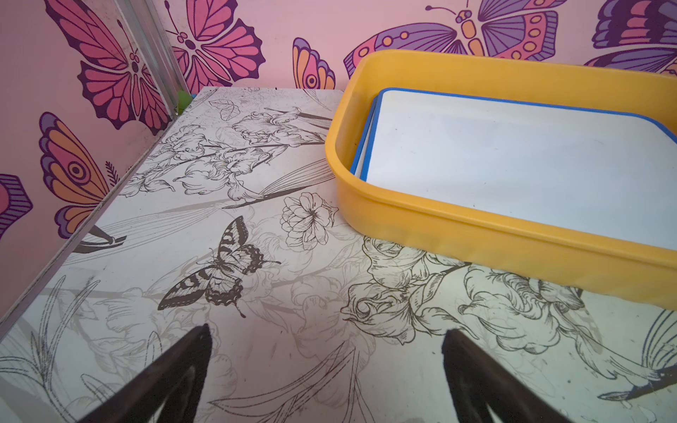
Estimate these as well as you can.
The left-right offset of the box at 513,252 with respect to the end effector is 125 mm right.
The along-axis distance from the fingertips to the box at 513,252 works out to 66 mm.
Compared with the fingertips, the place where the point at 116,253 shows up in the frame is higher.
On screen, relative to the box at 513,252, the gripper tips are lower.
